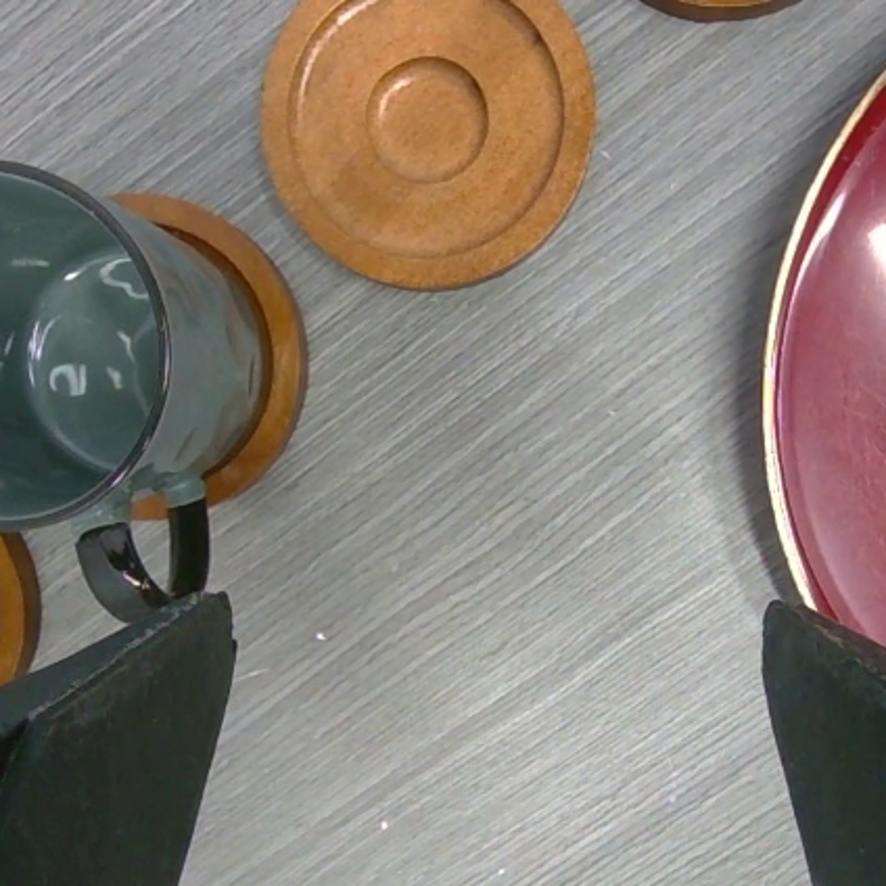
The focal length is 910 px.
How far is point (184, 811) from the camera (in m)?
0.129
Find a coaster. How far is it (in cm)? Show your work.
Position in the image: (427, 92)
Edges: (264, 145), (590, 145)
Apparent size = 590 − 264 = 326 px
True size ≈ 10.7 cm
Distance = focal length × true size ÷ apparent size = 910 × 10.7 ÷ 326 = 29.9 cm
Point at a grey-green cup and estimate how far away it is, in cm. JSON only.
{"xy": [44, 350], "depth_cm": 29.6}
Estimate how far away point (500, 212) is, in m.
0.295
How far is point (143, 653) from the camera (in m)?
0.114
